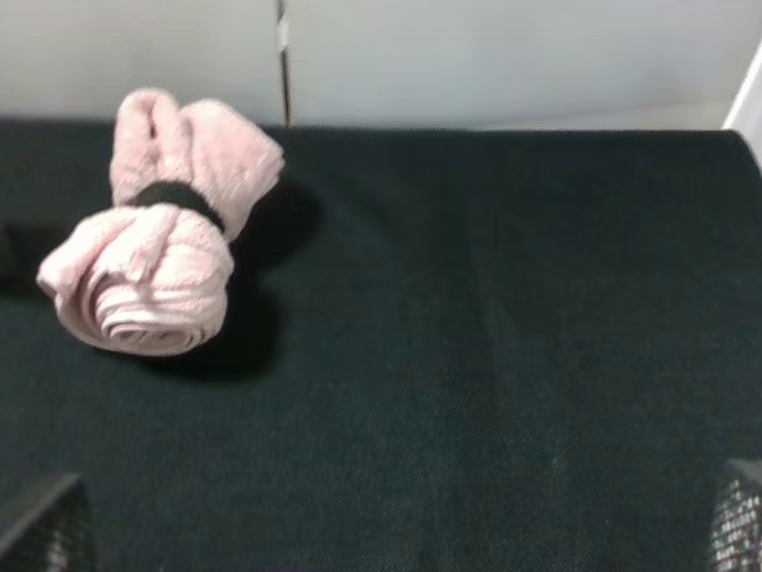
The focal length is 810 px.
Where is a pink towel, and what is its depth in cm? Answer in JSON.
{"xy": [134, 281], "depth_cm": 43.9}
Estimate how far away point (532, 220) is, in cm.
58.8
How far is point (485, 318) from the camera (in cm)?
52.9
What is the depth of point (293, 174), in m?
0.603
